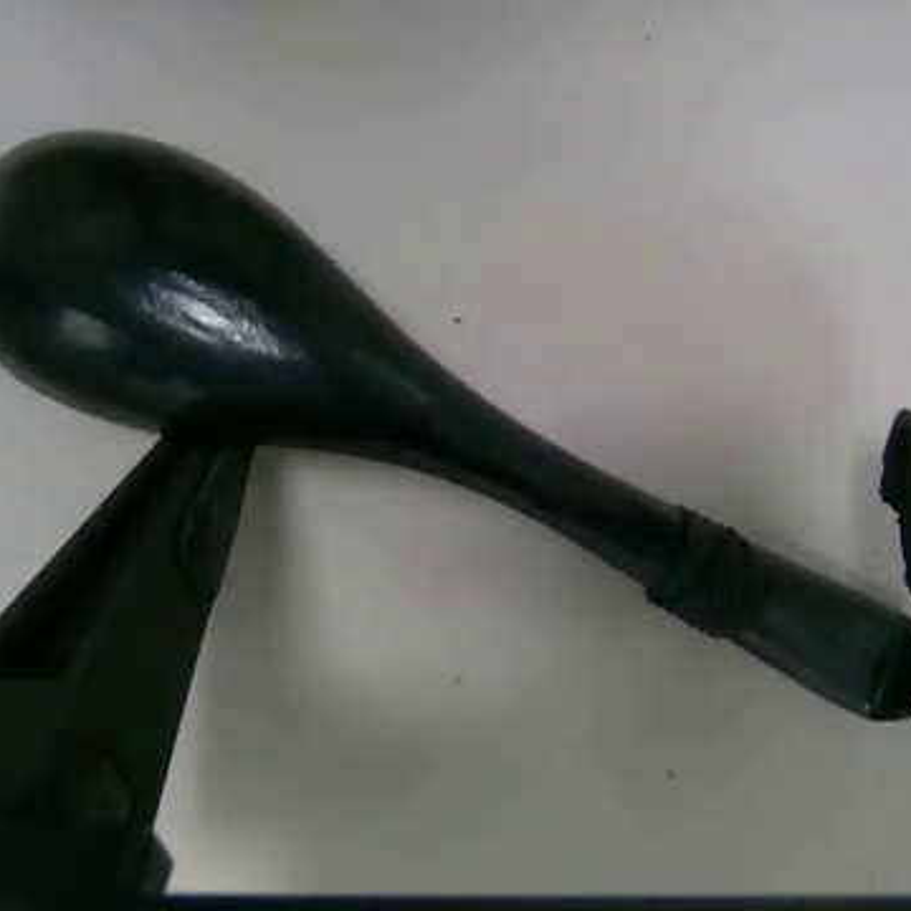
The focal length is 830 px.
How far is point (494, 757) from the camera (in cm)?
11.2
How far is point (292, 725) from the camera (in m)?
0.110
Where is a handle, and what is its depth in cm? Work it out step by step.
Position in the image: (816, 631)
Endpoints: (776, 667), (821, 577)
Apparent span = √((821 − 776)² + (667 − 577)²) = 101 px
Actual span ≈ 1.3 cm
Distance = focal length × actual span / apparent span = 830 × 1.3 / 101 = 10.7 cm
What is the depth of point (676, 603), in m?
0.104
